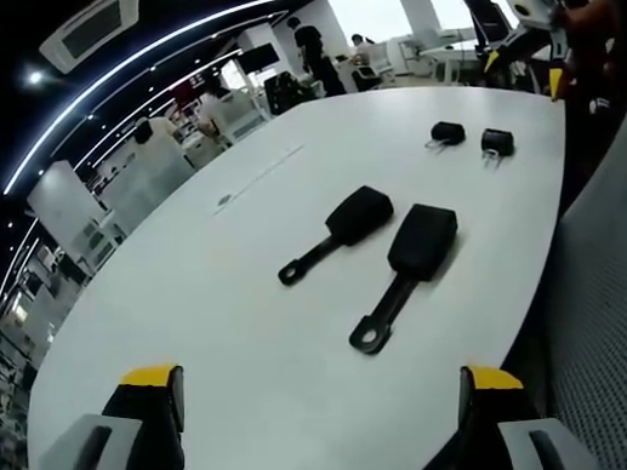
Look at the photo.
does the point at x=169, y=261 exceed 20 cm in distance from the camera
yes
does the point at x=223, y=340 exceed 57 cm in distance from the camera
no
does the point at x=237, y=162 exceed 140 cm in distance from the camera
no
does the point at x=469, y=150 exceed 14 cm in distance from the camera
yes
